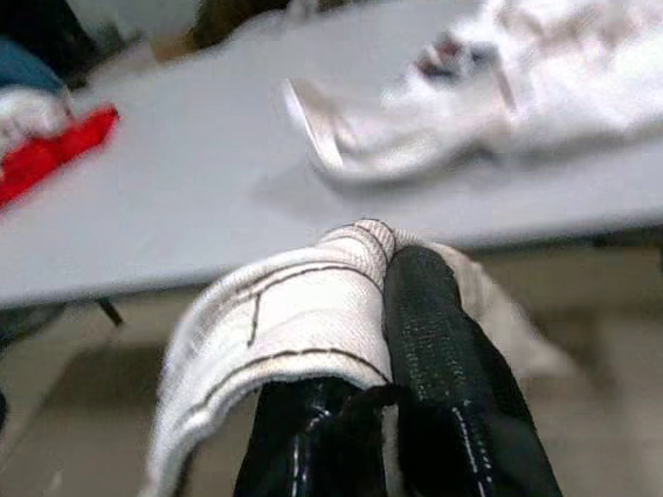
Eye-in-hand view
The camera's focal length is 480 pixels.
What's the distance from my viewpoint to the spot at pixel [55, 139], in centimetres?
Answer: 65 cm
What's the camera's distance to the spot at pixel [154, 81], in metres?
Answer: 0.85 m
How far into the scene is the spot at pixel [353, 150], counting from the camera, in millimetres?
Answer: 318 mm
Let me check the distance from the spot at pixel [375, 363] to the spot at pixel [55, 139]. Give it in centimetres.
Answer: 71 cm
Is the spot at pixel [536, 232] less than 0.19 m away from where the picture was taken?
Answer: No
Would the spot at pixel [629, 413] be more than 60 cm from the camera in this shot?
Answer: Yes
